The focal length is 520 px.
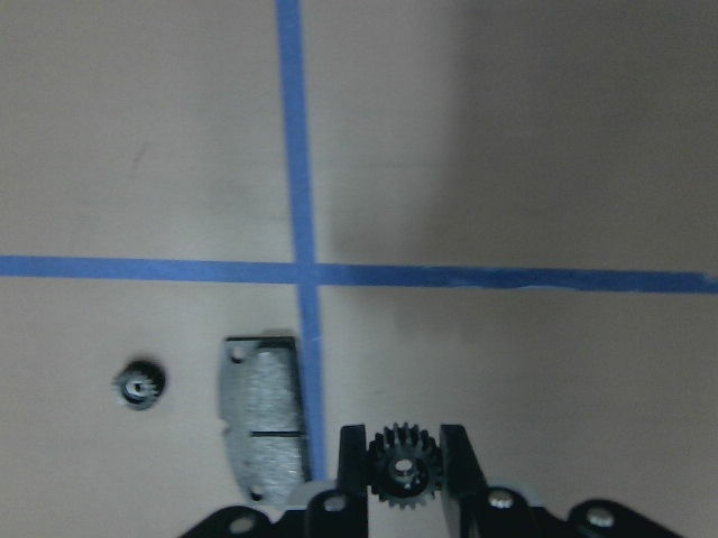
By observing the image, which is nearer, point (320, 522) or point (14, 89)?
point (320, 522)

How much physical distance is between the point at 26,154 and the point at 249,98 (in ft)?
0.34

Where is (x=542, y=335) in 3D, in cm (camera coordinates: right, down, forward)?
(8.3, 3.0, 23.9)

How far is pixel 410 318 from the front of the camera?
23.9cm

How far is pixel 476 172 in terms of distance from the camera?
222 mm

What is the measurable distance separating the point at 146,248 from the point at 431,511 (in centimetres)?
17.9

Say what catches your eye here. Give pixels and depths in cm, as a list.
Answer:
- small black bearing gear (399, 471): 13.8 cm
- loose gear (139, 383): 24.8 cm

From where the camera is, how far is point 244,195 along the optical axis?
8.96 inches

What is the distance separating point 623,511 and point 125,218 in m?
0.21

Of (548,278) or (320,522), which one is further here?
(548,278)

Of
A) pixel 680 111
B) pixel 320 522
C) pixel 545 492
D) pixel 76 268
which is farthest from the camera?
pixel 545 492

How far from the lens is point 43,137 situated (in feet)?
0.74

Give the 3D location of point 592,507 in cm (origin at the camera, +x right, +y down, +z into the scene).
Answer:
(4.8, 4.9, 10.8)

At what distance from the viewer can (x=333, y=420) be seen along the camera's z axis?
25.3 centimetres

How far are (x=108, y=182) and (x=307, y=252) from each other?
0.09 meters

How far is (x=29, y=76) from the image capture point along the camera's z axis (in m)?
0.22

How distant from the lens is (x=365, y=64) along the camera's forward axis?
213 millimetres

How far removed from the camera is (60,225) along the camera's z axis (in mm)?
234
